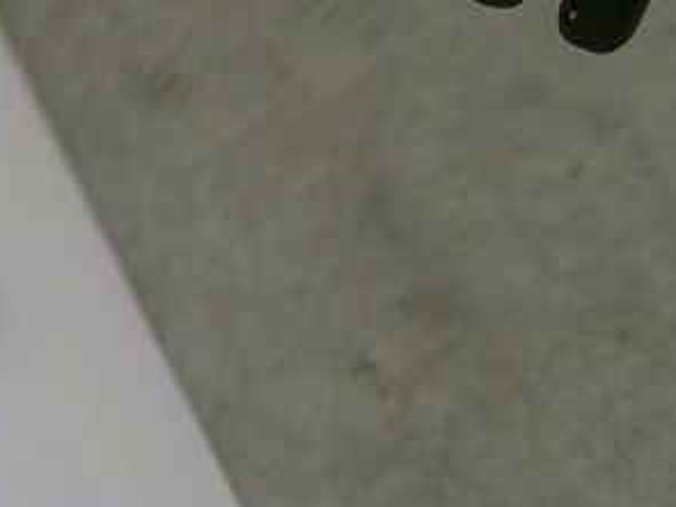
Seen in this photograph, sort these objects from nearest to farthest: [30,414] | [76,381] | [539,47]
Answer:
[30,414]
[76,381]
[539,47]

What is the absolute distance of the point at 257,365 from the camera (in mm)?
547

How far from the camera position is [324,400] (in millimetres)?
550

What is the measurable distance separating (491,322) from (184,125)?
21.3 cm

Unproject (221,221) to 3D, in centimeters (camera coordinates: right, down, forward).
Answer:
(-7.0, -1.9, 53.4)

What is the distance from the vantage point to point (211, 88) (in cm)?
52.2

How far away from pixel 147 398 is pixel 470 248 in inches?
7.96

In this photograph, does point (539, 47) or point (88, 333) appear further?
point (539, 47)

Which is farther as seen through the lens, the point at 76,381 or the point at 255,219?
the point at 255,219

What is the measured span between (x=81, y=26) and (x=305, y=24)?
13.2 cm

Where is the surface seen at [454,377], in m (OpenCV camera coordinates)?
(0.067, 0.073, 0.546)

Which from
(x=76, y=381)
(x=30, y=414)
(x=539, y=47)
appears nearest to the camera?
(x=30, y=414)

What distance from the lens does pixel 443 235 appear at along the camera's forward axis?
0.532 meters

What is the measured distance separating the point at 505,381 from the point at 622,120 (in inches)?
6.36

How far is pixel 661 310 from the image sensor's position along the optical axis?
0.537 meters

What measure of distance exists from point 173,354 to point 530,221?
22.4cm

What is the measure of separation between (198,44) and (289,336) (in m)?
0.180

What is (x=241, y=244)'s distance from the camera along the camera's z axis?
1.758 feet

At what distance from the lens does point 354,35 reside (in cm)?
51.6

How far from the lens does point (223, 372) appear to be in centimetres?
54.8

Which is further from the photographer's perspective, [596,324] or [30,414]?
[596,324]

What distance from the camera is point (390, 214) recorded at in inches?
20.91

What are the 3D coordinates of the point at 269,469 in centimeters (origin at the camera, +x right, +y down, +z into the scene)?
(-4.3, 13.3, 55.8)
